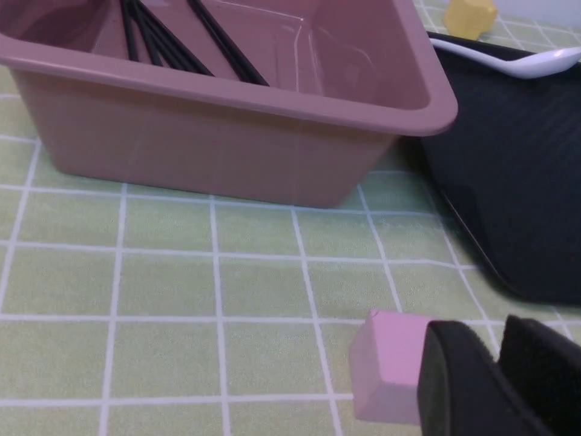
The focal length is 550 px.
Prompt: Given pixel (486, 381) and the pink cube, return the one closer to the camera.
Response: pixel (486, 381)

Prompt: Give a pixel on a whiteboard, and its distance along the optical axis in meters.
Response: whiteboard not found

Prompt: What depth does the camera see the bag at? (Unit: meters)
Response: not in this picture

